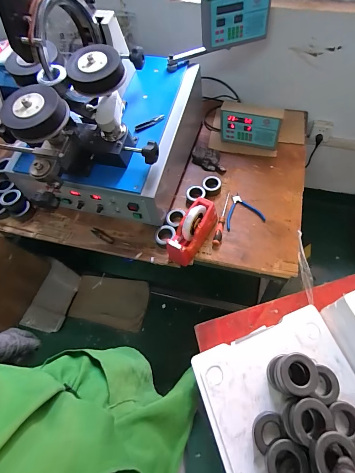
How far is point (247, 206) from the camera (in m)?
0.928
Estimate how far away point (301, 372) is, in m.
0.438
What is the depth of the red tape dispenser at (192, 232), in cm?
84.1
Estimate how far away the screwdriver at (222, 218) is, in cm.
91.5
